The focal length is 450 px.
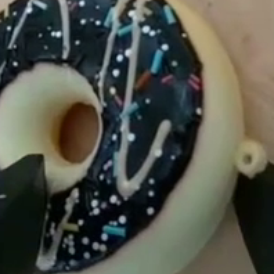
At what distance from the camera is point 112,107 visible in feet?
0.316

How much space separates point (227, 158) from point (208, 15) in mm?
44

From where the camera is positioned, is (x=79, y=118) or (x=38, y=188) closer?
(x=38, y=188)

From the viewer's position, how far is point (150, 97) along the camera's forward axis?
9.3cm

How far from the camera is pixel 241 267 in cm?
11.3

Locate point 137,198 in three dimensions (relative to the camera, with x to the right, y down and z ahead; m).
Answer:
(0.000, 0.012, 0.093)

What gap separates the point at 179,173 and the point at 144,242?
0.016 meters

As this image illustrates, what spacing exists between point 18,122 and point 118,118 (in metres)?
0.029

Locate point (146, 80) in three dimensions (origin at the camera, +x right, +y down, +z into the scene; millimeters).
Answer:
(2, -12, 94)

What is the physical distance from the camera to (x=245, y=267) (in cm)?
11.3

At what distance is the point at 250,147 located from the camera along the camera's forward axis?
0.101 m

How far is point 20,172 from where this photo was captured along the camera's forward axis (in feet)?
0.307

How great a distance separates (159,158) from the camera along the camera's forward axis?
3.60 inches

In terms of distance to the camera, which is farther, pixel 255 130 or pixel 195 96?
pixel 255 130

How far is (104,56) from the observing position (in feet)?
0.323

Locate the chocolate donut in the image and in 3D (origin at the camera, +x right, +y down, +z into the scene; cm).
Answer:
[82,132], at (-1.4, -0.1, 11.8)

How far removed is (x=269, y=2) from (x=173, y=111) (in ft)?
0.150
